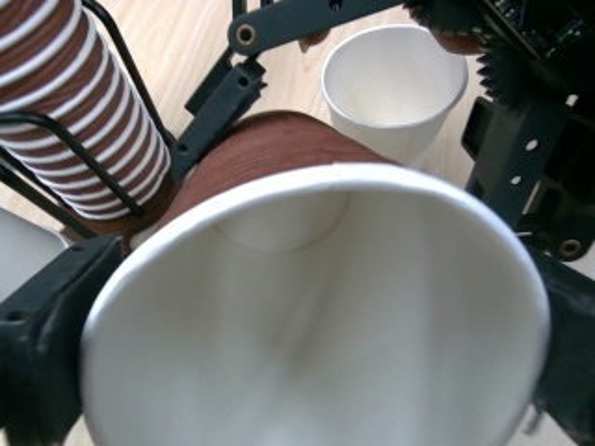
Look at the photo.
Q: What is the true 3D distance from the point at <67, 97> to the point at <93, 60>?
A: 2.6 cm.
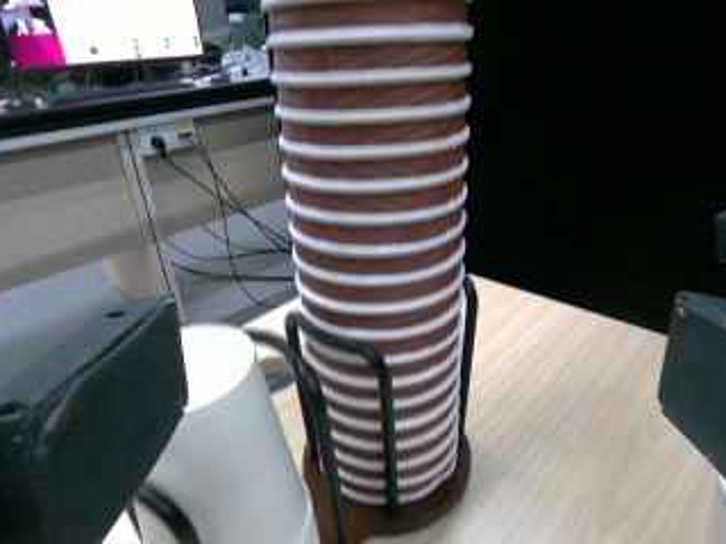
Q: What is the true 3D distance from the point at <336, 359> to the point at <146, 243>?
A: 147.1 cm.
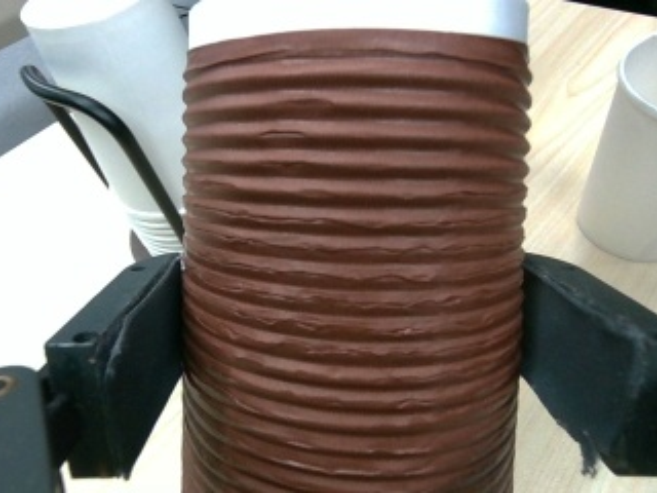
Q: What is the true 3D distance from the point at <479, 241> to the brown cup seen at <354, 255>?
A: 2.0 cm.
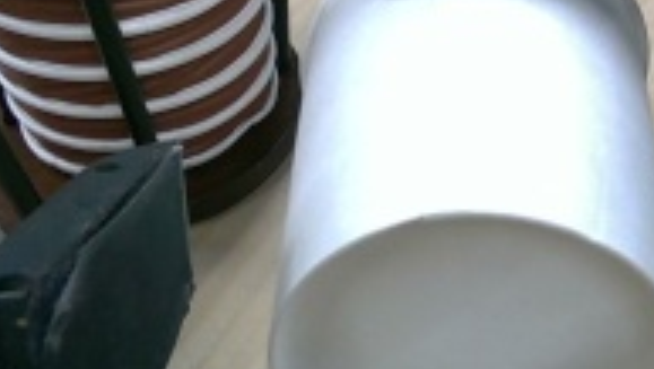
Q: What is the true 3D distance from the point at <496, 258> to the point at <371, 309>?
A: 1.6 cm.
